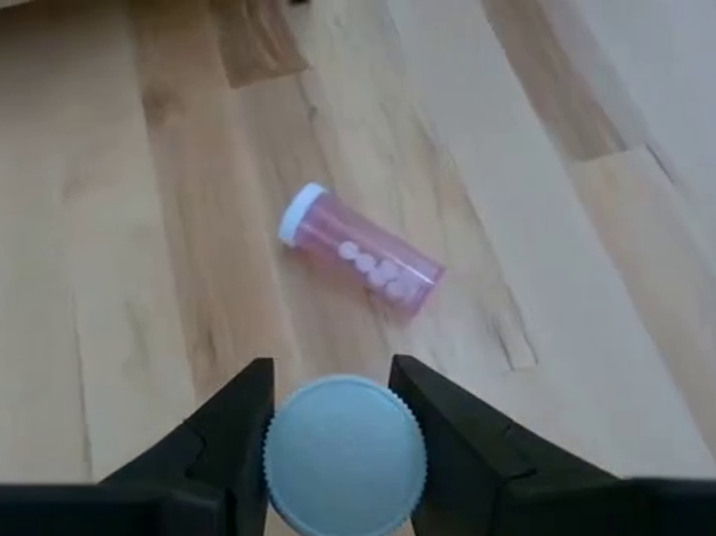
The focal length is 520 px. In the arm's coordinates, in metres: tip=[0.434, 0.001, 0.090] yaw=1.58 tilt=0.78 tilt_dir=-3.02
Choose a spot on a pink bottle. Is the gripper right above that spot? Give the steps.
Pink bottle: pixel (362, 255)
Spot straight below the gripper: (336, 440)
Offset right in the image ≈ 0.013 m
Offset up in the image ≈ 0.070 m
Image right, in the arm's axes = (cos(yaw), sin(yaw)) = (cos(1.58), sin(1.58)) = (-0.009, 1.000)
Image up, in the arm's axes = (-sin(yaw), cos(yaw)) = (-1.000, -0.009)
Move = offset right * image right + offset up * image up = 0.013 * (-0.009, 1.000) + 0.070 * (-1.000, -0.009) = (-0.070, 0.012) m
Target = tip + move = (0.434, 0.001) + (-0.070, 0.012) = (0.364, 0.013) m
Length of the move = sqrt((-0.070)^2 + 0.012^2) = 0.071 m
Lined up (within 0.02 m)? 0.071 >= 0.02, so no
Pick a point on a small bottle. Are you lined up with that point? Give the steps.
Small bottle: pixel (344, 458)
Spot straight below the gripper: (336, 440)
Offset right in the image ≈ 0.003 m
Offset up in the image ≈ -0.018 m
Image right, in the arm's axes = (cos(yaw), sin(yaw)) = (cos(1.58), sin(1.58)) = (-0.009, 1.000)
Image up, in the arm's axes = (-sin(yaw), cos(yaw)) = (-1.000, -0.009)
Move = offset right * image right + offset up * image up = 0.003 * (-0.009, 1.000) + (-0.018) * (-1.000, -0.009) = (0.018, 0.003) m
Target = tip + move = (0.434, 0.001) + (0.018, 0.003) = (0.452, 0.004) m
Length of the move = sqrt(0.018^2 + 0.003^2) = 0.018 m
Lined up (within 0.02 m)? 0.018 < 0.02, so yes
